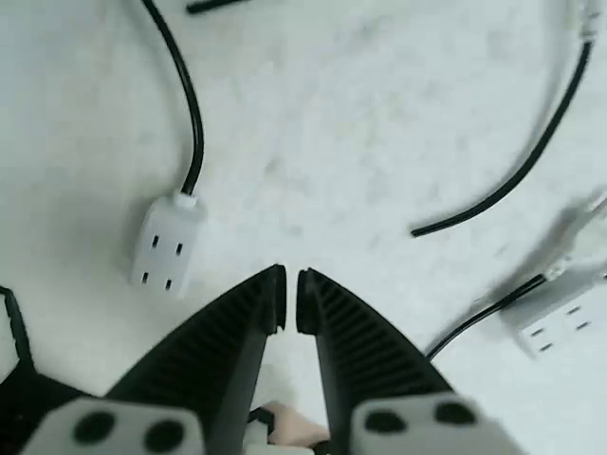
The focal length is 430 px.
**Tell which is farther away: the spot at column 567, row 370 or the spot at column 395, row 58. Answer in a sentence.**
The spot at column 567, row 370 is further away.

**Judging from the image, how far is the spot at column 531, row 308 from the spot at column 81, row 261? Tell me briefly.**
Just about 253mm.

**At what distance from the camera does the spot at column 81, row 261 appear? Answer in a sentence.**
It's about 243mm away.

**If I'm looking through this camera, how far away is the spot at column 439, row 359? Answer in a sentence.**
I'd estimate 258mm.

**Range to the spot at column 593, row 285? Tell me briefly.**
Approximately 232mm.

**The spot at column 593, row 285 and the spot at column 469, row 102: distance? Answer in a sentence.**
They're about 122mm apart.

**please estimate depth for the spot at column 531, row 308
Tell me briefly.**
Looks like 236mm.

